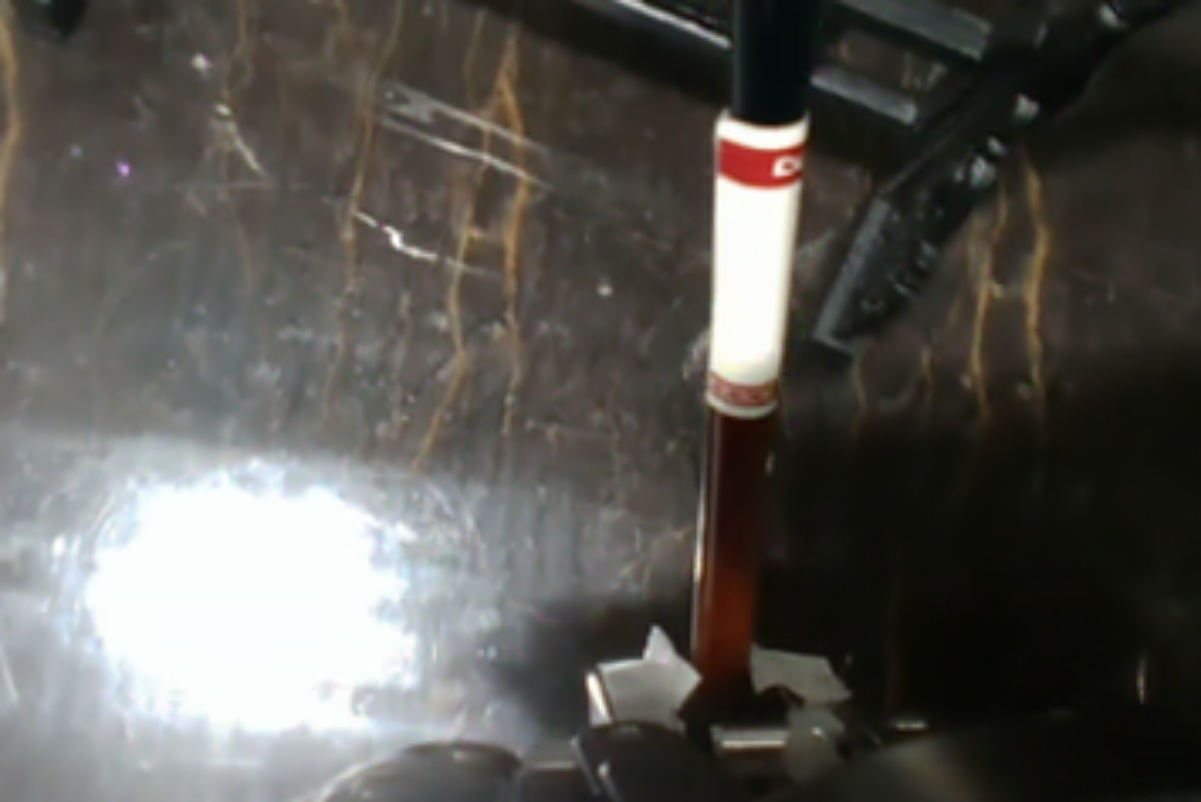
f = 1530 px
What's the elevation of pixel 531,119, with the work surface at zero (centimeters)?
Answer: Relative to the work surface, the height of pixel 531,119 is 0.0 cm.
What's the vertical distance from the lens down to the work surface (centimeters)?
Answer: The lens's height over the work surface is 42.8 cm.
